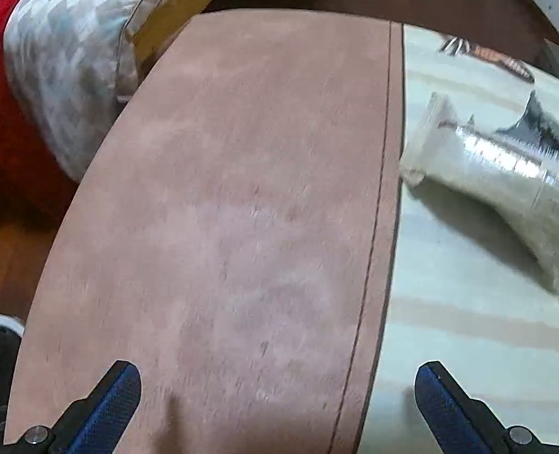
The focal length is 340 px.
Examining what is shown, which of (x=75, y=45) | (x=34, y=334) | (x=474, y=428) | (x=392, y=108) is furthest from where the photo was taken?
(x=75, y=45)

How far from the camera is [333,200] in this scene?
0.18m

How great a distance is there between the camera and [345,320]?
0.15 m

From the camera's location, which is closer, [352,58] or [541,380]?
[541,380]

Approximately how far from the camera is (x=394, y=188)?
0.18m

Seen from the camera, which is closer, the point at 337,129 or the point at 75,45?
the point at 337,129

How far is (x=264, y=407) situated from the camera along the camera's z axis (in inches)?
5.24

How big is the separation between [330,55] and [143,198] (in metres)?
0.17

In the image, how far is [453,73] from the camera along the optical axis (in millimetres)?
223

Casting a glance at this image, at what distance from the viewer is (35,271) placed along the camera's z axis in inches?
25.49

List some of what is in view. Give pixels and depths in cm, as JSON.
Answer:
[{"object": "checked quilt", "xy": [92, 9], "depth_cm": 27.2}, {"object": "pink cloth", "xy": [230, 223], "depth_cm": 17.4}]

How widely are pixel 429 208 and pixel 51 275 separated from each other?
0.22m

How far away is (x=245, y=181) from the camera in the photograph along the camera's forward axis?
185 millimetres

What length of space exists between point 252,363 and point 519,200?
0.15 metres

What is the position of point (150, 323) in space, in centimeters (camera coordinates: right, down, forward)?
(-6.3, 4.6, 15.3)

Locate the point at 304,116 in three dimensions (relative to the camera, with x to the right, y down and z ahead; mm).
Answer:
(15, -70, 204)

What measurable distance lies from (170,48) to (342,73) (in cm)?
15.0

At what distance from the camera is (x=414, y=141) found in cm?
17.7
